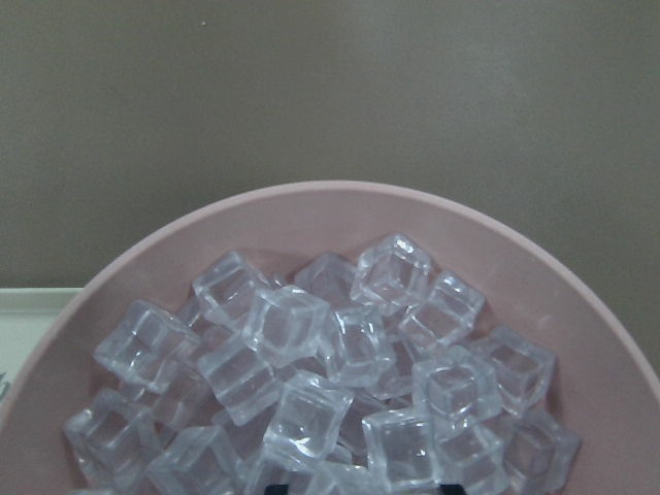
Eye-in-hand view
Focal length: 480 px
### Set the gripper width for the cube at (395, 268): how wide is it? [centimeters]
3

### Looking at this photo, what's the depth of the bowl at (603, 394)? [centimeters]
16

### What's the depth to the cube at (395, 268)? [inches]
7

